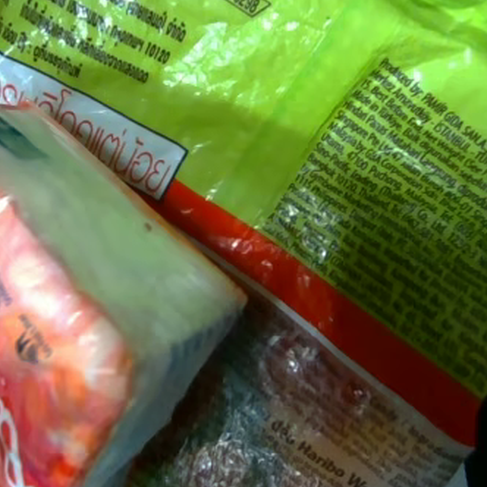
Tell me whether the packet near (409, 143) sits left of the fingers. no
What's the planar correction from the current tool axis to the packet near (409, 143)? right: 3.2 cm, up: 5.3 cm
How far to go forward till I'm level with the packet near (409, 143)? roughly 0.9 cm
